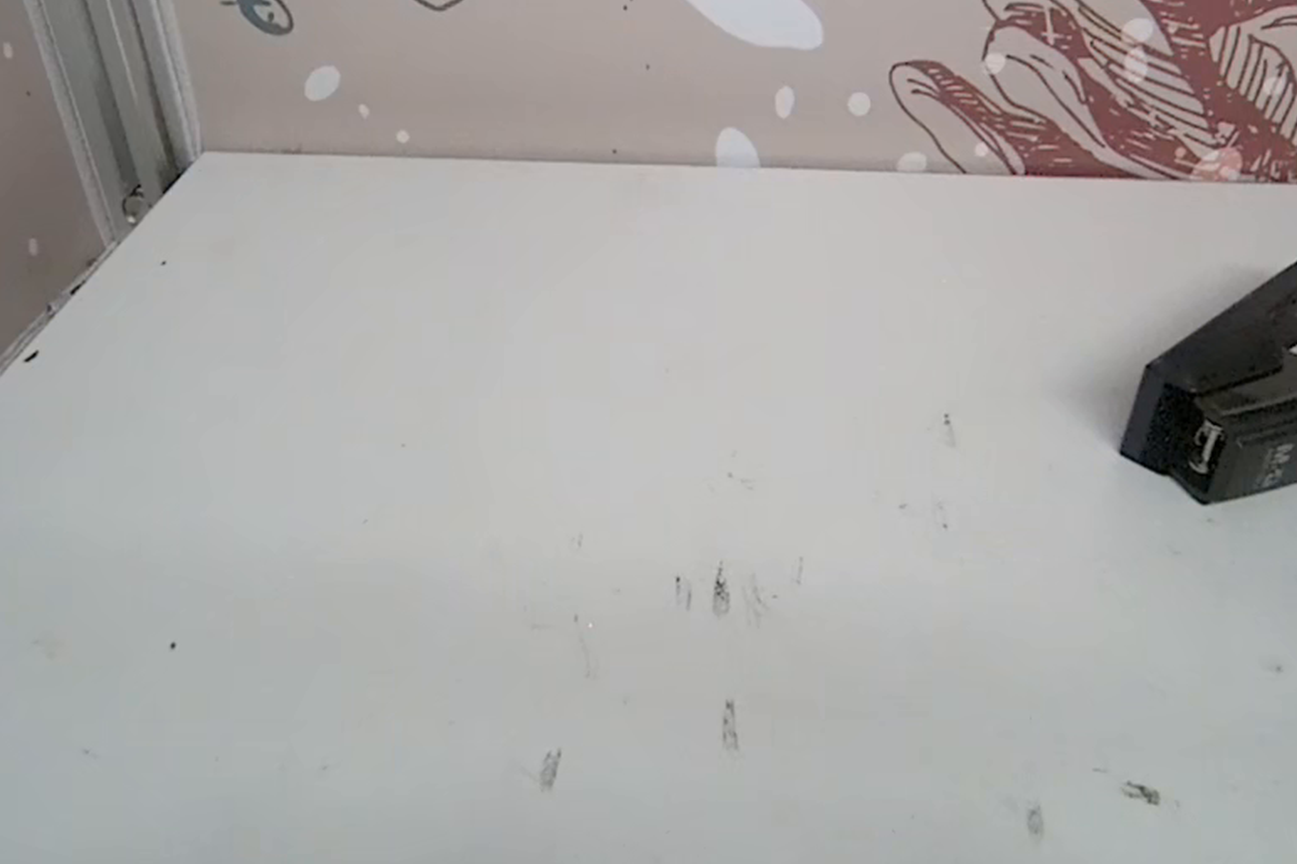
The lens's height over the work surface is 20.5 cm.
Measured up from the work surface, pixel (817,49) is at 2.8 cm.
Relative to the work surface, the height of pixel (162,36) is 3.5 cm.
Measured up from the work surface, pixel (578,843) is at 0.0 cm.
